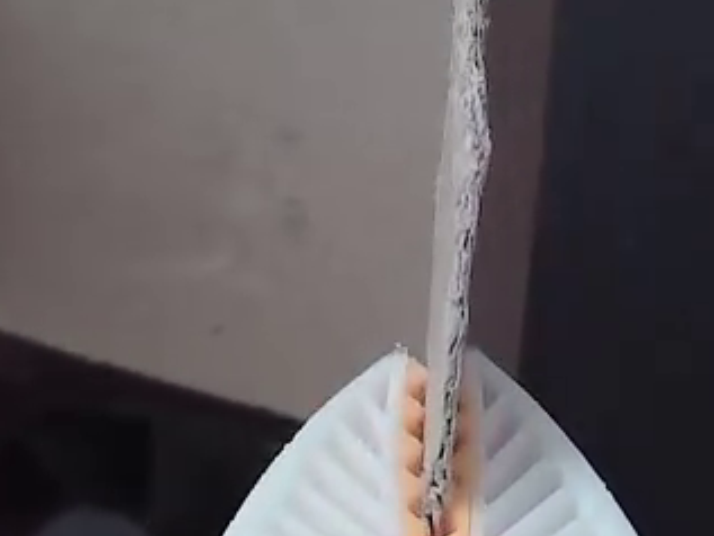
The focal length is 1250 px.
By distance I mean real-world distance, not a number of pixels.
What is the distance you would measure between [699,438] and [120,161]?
15.3cm

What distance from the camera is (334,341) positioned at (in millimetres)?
208

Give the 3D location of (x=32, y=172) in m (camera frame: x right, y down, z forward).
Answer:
(-0.059, -0.017, 0.217)

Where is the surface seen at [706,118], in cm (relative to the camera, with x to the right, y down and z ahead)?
(8.6, -3.7, 29.8)

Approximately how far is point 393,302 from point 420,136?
0.094 ft

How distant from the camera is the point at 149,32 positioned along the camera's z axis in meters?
0.198

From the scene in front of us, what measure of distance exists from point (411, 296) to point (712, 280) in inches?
4.63

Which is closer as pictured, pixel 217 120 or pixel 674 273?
pixel 217 120

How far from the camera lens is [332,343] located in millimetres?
208

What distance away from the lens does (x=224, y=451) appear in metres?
0.287

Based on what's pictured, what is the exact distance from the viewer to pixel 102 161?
21.1cm

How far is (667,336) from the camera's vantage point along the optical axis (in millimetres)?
290

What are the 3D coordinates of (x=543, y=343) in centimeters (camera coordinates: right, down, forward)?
(4.5, 1.8, 29.7)

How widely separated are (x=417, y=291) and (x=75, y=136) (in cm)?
6.6

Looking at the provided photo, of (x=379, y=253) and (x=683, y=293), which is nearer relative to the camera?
(x=379, y=253)

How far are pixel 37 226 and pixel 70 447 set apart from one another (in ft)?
0.302

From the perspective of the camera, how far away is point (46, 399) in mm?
301

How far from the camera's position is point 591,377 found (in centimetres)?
29.2

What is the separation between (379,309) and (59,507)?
131 millimetres

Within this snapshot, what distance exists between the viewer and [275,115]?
0.646 feet
